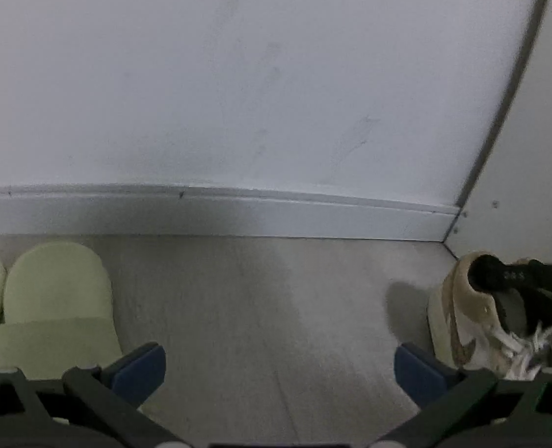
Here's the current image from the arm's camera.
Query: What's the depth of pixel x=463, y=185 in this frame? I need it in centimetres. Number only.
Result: 50.0
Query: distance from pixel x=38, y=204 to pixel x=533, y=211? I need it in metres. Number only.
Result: 0.598
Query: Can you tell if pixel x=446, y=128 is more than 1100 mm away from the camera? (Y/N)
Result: N.
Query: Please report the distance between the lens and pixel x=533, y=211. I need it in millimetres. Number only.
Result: 400
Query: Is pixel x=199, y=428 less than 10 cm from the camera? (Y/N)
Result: N.
